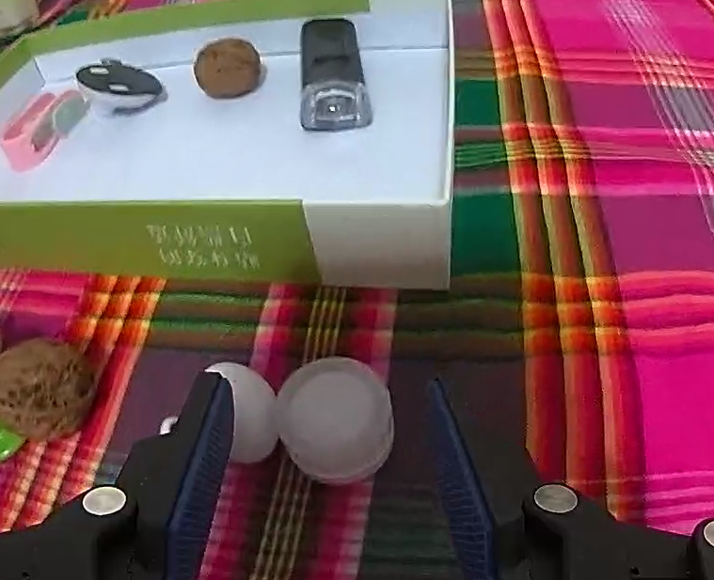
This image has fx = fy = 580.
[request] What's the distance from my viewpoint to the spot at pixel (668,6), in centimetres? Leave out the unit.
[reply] 27.1
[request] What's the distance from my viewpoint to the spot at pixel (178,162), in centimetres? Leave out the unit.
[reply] 22.4
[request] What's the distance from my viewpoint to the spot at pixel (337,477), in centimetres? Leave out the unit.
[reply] 13.0
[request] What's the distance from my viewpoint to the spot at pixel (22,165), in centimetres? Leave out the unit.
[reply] 23.7
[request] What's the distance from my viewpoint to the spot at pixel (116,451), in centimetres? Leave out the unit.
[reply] 14.7
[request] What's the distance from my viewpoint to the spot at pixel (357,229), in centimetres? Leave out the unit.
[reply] 15.0
